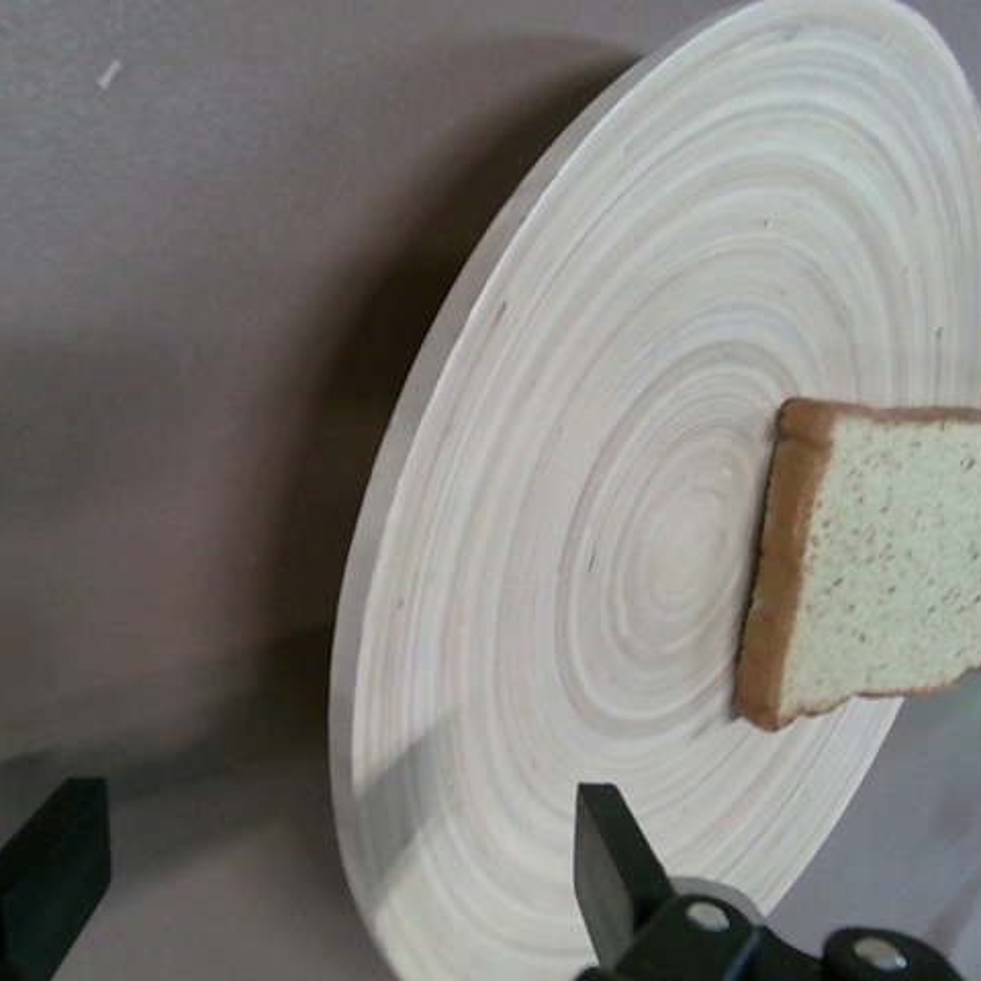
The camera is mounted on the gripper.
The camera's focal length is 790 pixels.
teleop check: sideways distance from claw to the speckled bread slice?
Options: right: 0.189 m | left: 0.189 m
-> right: 0.189 m
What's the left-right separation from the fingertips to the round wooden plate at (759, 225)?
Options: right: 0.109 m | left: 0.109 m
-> right: 0.109 m
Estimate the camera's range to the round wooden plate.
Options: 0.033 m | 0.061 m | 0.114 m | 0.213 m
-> 0.213 m
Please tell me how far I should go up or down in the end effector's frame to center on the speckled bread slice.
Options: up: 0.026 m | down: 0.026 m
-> up: 0.026 m
